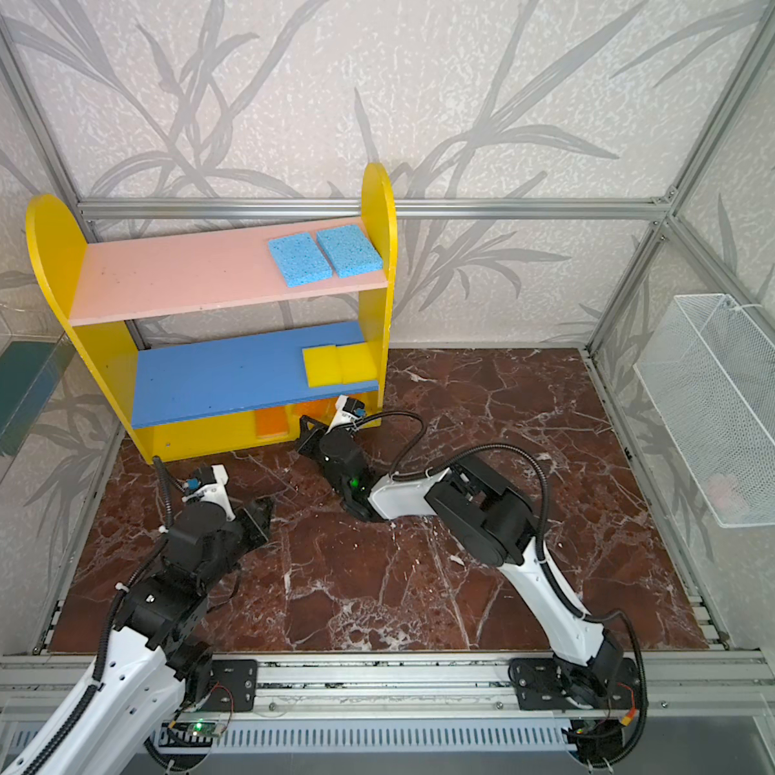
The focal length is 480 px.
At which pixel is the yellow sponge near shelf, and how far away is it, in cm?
(358, 364), 97.4 cm
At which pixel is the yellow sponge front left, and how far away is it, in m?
(324, 368), 0.967 m
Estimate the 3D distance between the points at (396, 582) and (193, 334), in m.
0.795
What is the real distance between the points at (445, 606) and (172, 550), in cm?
49.6
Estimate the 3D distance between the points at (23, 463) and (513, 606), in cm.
90.1
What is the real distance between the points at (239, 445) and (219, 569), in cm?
41.9
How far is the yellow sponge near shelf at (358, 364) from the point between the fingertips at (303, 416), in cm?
15.9
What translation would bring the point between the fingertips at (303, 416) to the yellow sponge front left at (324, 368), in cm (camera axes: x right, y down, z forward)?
4.4, -10.0, -2.7
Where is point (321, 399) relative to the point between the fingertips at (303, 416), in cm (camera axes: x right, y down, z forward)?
3.8, -3.7, -2.7
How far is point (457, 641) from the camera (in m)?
0.800
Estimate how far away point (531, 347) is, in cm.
125.7
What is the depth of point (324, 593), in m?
0.851
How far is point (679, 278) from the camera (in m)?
0.981
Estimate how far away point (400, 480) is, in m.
0.724
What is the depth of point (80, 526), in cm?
97.8
